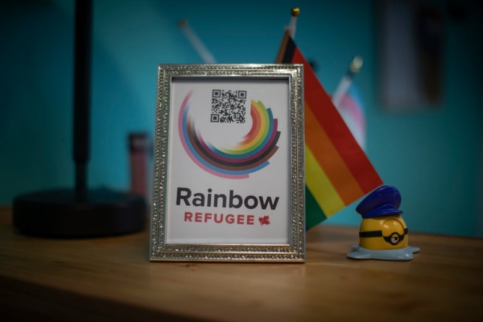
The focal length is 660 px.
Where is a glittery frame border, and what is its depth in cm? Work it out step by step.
Position in the image: (296, 169)
Edges: (225, 261), (236, 65)
Size in the image = √((236 - 225)² + (261 - 65)²) = 196 px
Real size ≈ 20.3 cm
Distance from the camera = focal length × real size / size in the image = 660 × 20.3 / 196 = 68.4 cm
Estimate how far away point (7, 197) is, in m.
1.013
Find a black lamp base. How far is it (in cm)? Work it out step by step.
Position in the image: (78, 213)
Edges: (13, 213), (147, 213)
Size in the image = 147 - 13 = 134 px
Real size ≈ 16.0 cm
Distance from the camera = focal length × real size / size in the image = 660 × 16.0 / 134 = 78.8 cm
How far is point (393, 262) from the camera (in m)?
0.688
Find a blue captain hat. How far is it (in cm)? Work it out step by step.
Position in the image: (380, 202)
Edges: (356, 211), (400, 195)
Size in the image = √((400 - 356)² + (211 - 195)²) = 47 px
Real size ≈ 4.8 cm
Distance from the camera = focal length × real size / size in the image = 660 × 4.8 / 47 = 67.4 cm
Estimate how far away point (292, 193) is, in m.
0.689
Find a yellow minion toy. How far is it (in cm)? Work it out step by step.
Position in the image: (382, 228)
Edges: (381, 186), (384, 259)
Size in the image = √((384 - 381)² + (259 - 186)²) = 73 px
Real size ≈ 7.6 cm
Distance from the camera = focal length × real size / size in the image = 660 × 7.6 / 73 = 68.7 cm
